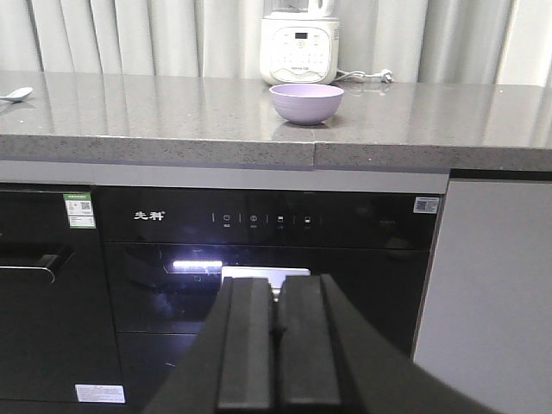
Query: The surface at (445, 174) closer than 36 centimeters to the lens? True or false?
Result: false
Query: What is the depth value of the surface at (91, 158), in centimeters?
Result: 70.7 centimeters
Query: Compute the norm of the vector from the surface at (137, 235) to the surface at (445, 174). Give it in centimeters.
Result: 54.4 centimeters
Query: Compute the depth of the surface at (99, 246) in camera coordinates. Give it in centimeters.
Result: 77.7 centimeters
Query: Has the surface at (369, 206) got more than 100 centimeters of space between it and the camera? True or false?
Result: false
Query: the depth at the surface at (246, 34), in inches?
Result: 48.5 inches
